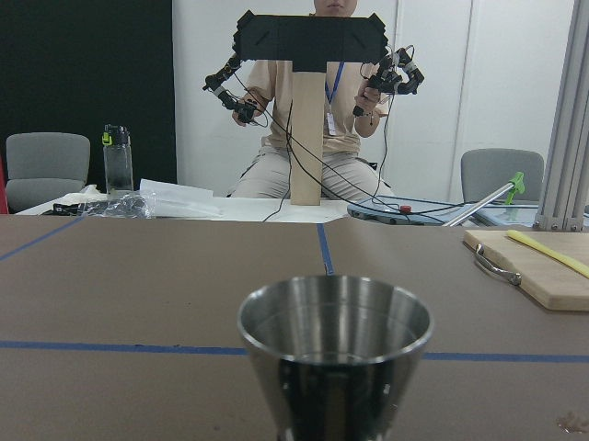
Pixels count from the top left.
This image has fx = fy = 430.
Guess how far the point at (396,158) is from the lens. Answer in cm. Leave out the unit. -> 262.8
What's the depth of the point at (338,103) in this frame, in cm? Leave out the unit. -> 170.3
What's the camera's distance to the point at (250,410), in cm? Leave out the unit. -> 27.5
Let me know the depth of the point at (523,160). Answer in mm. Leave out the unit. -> 2070
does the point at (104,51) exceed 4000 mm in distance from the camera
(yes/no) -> no
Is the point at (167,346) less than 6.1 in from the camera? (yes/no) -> no
